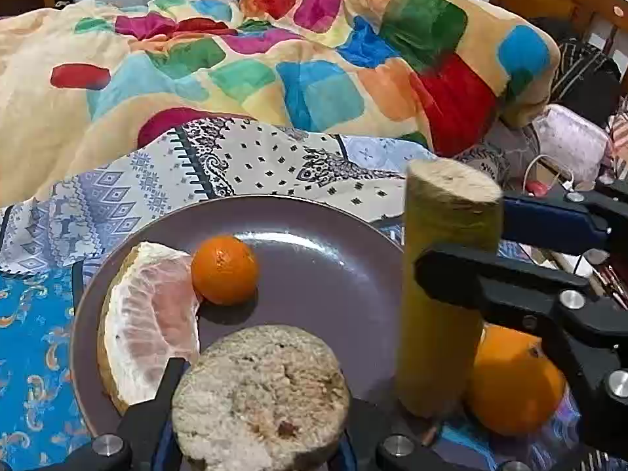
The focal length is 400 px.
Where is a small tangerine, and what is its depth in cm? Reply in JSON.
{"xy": [225, 269], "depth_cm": 20.7}
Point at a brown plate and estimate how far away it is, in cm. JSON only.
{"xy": [319, 264], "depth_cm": 24.4}
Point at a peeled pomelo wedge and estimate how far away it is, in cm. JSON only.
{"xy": [152, 319], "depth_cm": 19.0}
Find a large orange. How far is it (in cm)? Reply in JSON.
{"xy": [512, 384], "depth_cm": 15.9}
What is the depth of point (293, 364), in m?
0.078
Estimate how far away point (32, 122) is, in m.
0.389
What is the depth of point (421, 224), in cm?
11.3
